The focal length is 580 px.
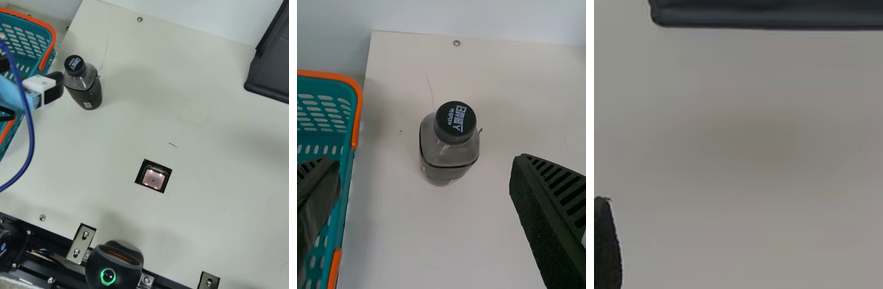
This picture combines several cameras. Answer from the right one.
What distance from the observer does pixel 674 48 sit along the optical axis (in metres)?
0.555

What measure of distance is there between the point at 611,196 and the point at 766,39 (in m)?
0.193

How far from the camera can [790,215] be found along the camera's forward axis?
45.9 centimetres

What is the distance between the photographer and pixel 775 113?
0.505m

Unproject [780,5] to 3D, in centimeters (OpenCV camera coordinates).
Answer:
(3.8, -12.4, 53.0)

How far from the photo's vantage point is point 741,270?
44.5 cm

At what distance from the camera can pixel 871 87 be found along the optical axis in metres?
0.501

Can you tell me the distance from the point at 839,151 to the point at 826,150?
0.011 meters

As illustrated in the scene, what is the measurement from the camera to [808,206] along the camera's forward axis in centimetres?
46.0

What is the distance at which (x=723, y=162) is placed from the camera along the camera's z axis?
1.612ft

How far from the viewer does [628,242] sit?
473 mm

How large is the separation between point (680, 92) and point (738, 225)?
0.137 meters

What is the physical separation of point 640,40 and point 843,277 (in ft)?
0.948

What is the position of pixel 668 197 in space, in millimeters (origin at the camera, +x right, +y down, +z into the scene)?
(-54, 43, 485)

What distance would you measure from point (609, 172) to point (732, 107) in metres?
0.113

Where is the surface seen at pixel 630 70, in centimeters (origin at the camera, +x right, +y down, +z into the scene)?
(-9.3, -6.5, 55.1)

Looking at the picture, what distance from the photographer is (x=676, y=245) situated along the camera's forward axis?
465 mm

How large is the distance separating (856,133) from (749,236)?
0.406 ft
